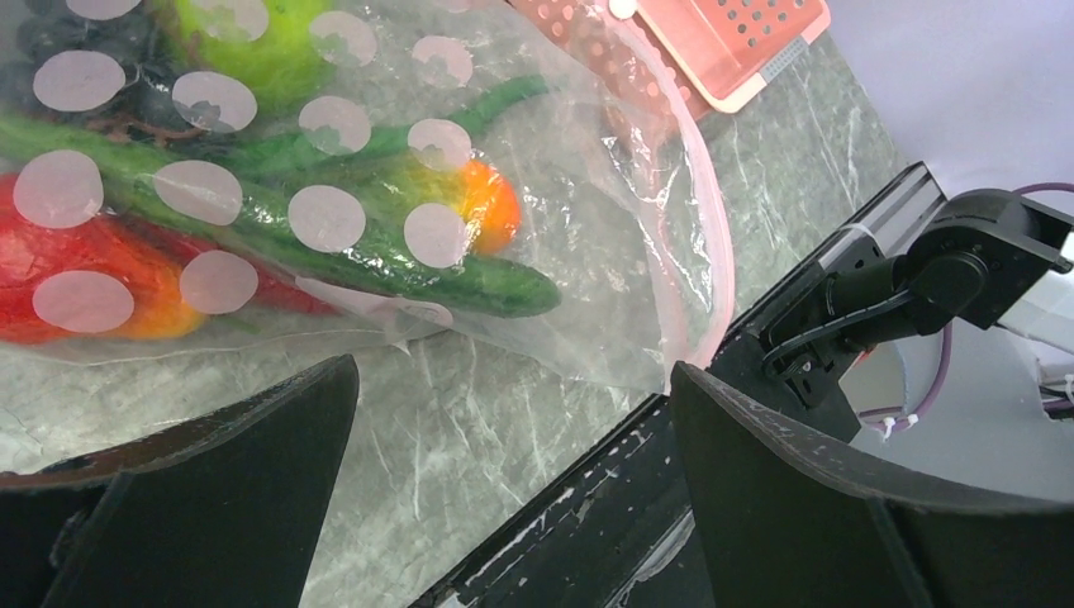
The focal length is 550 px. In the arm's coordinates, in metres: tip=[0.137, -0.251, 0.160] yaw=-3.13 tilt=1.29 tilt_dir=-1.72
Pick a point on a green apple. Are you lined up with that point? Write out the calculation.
Green apple: pixel (243, 38)
Spot straight below the gripper: (381, 434)
Gap right in the picture ≈ -0.088 m
Gap up in the picture ≈ 0.132 m
Picture right, in the arm's axes = (cos(yaw), sin(yaw)) = (cos(-3.13), sin(-3.13)) = (-1.000, -0.012)
Picture up, in the arm's axes = (-sin(yaw), cos(yaw)) = (0.012, -1.000)
Move = gap right * picture right + gap up * picture up = -0.088 * (-1.000, -0.012) + 0.132 * (0.012, -1.000) = (0.090, -0.131) m
New position = tip + move = (0.137, -0.251) + (0.090, -0.131) = (0.227, -0.382) m
Length of the move = sqrt(0.090^2 + (-0.131)^2) = 0.159 m
Lined up (within 0.02 m)? 0.159 >= 0.02, so no
